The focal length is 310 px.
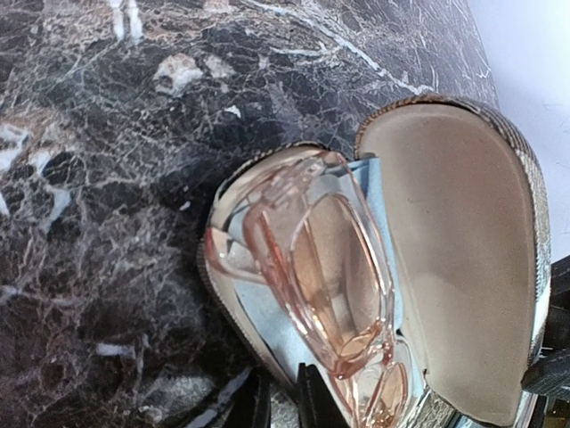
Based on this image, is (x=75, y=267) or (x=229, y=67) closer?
(x=75, y=267)

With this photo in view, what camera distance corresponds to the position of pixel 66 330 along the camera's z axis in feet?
0.20

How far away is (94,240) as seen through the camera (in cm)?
6.9

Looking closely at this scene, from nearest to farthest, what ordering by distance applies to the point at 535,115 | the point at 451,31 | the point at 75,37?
the point at 75,37 < the point at 451,31 < the point at 535,115

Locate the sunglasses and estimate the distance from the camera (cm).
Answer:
(331, 268), 8.4 cm

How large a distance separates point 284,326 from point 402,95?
159 millimetres

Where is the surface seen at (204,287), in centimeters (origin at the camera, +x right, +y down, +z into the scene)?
(-2.2, 2.2, 8.8)

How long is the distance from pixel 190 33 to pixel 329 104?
6.7 centimetres

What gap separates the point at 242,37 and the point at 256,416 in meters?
0.12

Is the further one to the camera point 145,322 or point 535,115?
point 535,115

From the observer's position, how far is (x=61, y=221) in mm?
63

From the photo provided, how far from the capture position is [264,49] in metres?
0.10

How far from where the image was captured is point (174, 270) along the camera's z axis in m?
0.08

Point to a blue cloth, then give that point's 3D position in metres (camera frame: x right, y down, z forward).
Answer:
(378, 187), at (0.036, -0.010, 0.105)

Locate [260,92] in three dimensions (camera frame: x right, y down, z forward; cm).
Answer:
(-0.6, -4.4, 10.3)

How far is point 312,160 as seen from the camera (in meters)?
0.09

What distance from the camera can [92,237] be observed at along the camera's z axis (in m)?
0.07

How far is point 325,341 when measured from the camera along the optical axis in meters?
0.08

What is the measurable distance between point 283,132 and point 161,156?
0.154 feet
